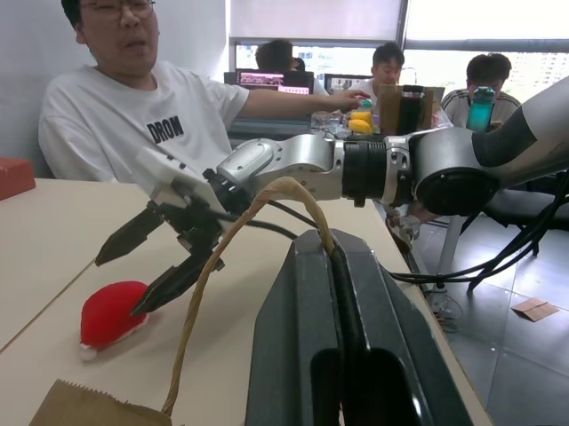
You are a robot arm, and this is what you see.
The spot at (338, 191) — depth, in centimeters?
35.3 centimeters
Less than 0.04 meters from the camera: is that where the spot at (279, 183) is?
nope
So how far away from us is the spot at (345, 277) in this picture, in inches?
2.8 inches
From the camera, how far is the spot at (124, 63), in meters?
0.841 meters
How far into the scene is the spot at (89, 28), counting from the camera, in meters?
0.797 meters
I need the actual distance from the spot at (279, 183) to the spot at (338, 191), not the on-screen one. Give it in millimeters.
268 millimeters
